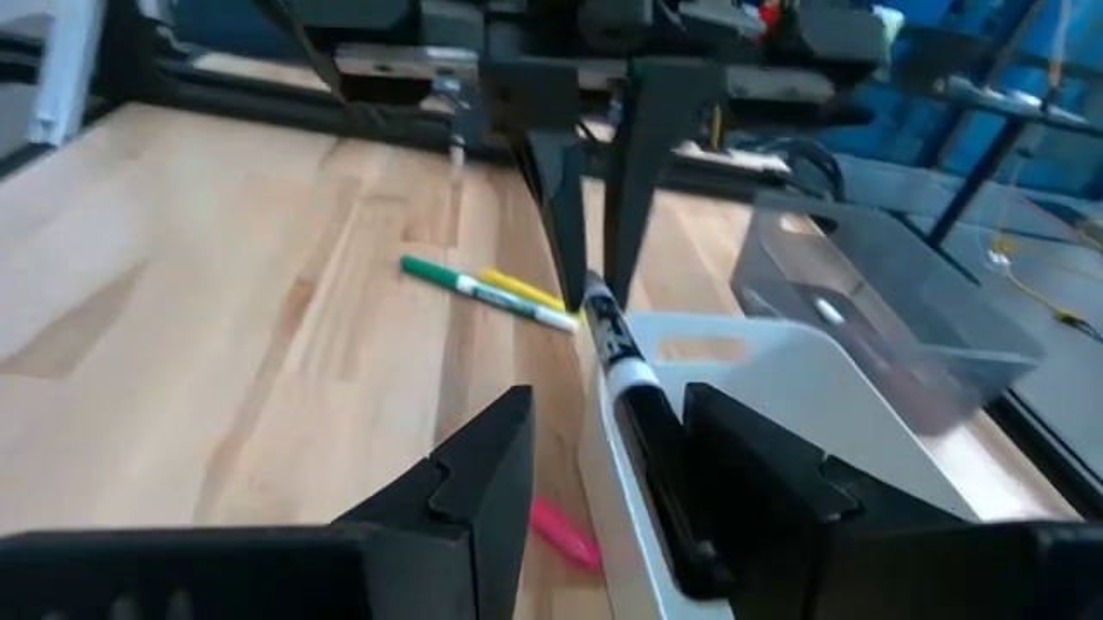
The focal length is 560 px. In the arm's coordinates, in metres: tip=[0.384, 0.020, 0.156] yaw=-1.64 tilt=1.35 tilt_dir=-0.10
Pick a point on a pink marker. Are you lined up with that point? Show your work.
Pink marker: pixel (548, 519)
Going straight down, the gripper lands at: (616, 405)
Error right in the image ≈ 0.009 m, after correcting for the viewing angle (in raw pixels, the point is left of the landing spot)
Error up in the image ≈ 0.085 m, after correcting for the viewing angle (in raw pixels, the point is below the landing spot)
Image right, in the arm's axes = (cos(yaw), sin(yaw)) = (cos(-1.64), sin(-1.64)) = (-0.069, -0.998)
Image up, in the arm's axes = (-sin(yaw), cos(yaw)) = (0.998, -0.069)
Move = error right · image right + error up · image up = 0.009 · (-0.069, -0.998) + 0.085 · (0.998, -0.069) = (0.084, -0.015) m
New position = tip + move = (0.384, 0.020) + (0.084, -0.015) = (0.468, 0.005) m
Distance to move = √(0.084² + (-0.015)²) = 0.085 m
Lined up (within 0.02 m)? 0.085 ≥ 0.02, so no
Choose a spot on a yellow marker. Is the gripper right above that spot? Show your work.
Yellow marker: pixel (492, 276)
Going straight down, the gripper lands at: (616, 405)
Error right in the image ≈ -0.041 m
Error up in the image ≈ 0.273 m
Image right, in the arm's axes = (cos(yaw), sin(yaw)) = (cos(-1.64), sin(-1.64)) = (-0.069, -0.998)
Image up, in the arm's axes = (-sin(yaw), cos(yaw)) = (0.998, -0.069)
Move = error right · image right + error up · image up = -0.041 · (-0.069, -0.998) + 0.273 · (0.998, -0.069) = (0.275, 0.022) m
New position = tip + move = (0.384, 0.020) + (0.275, 0.022) = (0.659, 0.042) m
Distance to move = √(0.275² + 0.022²) = 0.276 m
Lined up (within 0.02 m)? 0.276 ≥ 0.02, so no
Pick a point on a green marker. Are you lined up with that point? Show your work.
Green marker: pixel (419, 267)
Going straight down, the gripper lands at: (616, 405)
Error right in the image ≈ -0.093 m
Error up in the image ≈ 0.272 m
Image right, in the arm's axes = (cos(yaw), sin(yaw)) = (cos(-1.64), sin(-1.64)) = (-0.069, -0.998)
Image up, in the arm's axes = (-sin(yaw), cos(yaw)) = (0.998, -0.069)
Move = error right · image right + error up · image up = -0.093 · (-0.069, -0.998) + 0.272 · (0.998, -0.069) = (0.278, 0.074) m
New position = tip + move = (0.384, 0.020) + (0.278, 0.074) = (0.662, 0.094) m
Distance to move = √(0.278² + 0.074²) = 0.288 m
Lined up (within 0.02 m)? 0.288 ≥ 0.02, so no
